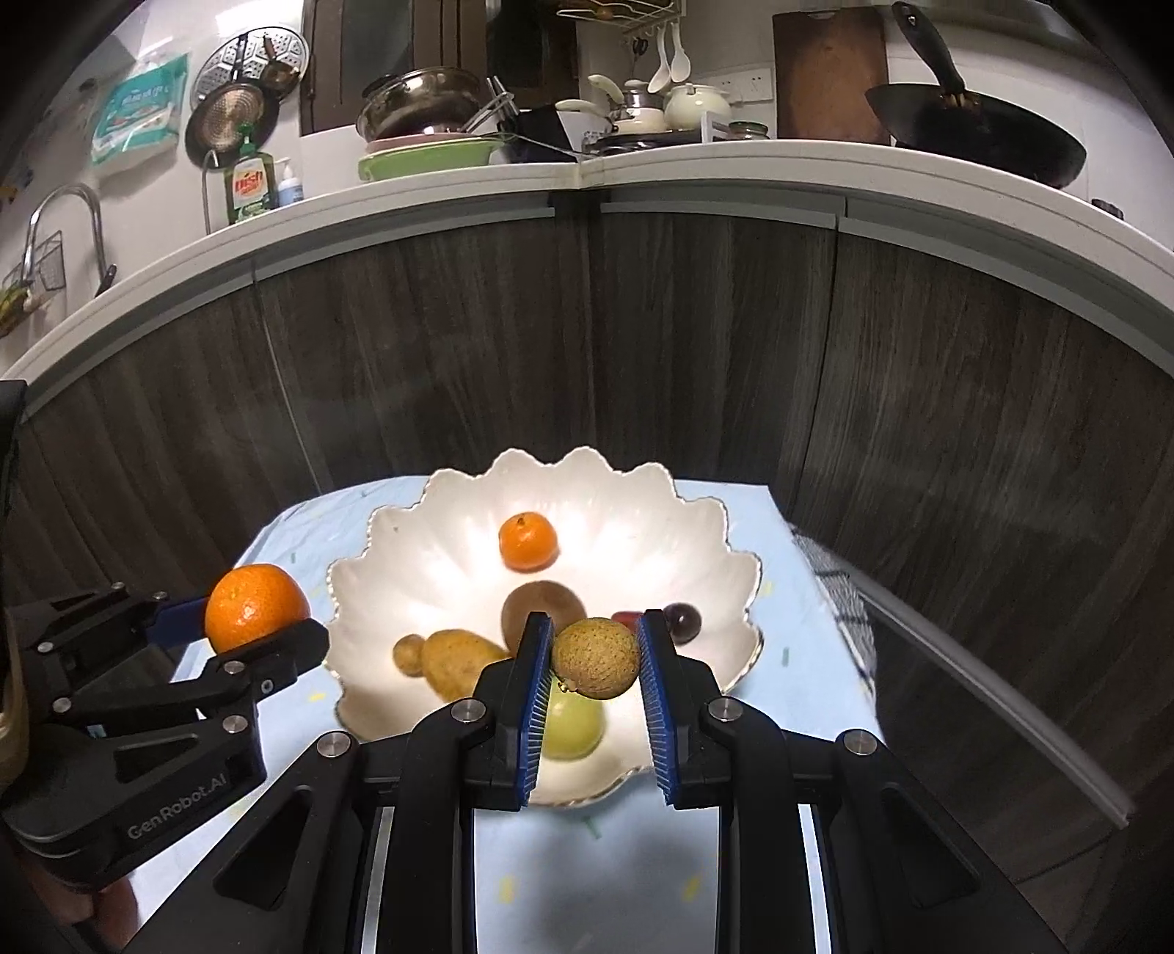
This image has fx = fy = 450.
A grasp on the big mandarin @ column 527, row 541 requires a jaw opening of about 4.5cm.
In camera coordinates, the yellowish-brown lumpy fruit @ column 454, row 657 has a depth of 24.8cm.
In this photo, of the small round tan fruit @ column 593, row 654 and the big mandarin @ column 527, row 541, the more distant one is the big mandarin.
